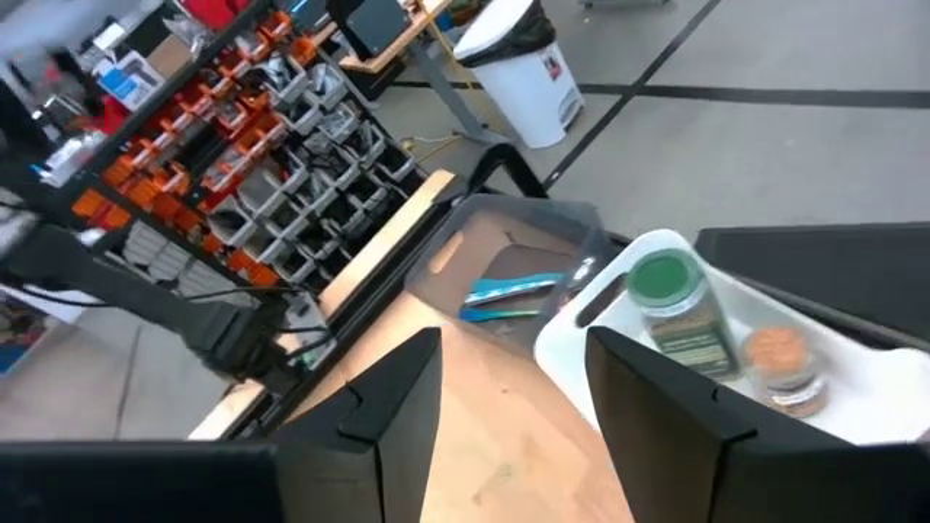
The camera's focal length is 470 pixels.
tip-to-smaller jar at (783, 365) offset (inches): right: 6.7, down: 3.6, forward: 5.2
